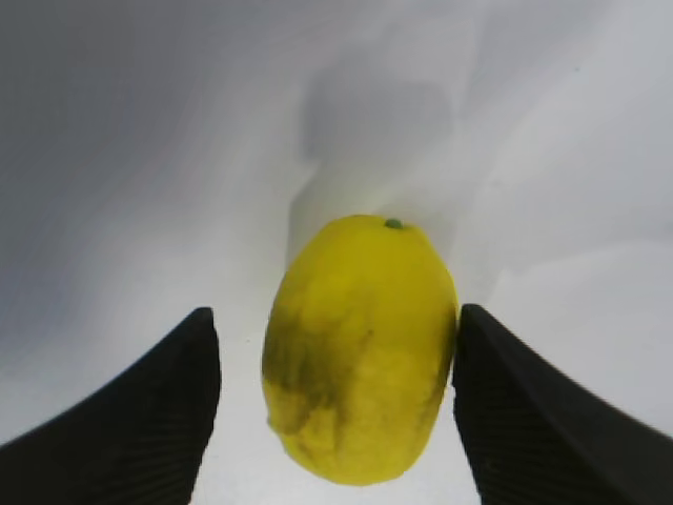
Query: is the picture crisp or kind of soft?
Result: soft and a bit blurry
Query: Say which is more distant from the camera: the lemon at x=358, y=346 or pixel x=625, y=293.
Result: My answer is pixel x=625, y=293.
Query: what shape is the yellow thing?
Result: oval, like an egg
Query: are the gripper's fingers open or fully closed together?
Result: open, with a gap between them
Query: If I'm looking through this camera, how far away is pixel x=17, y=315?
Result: About 163 mm.
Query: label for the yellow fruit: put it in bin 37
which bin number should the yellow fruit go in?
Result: bin 37
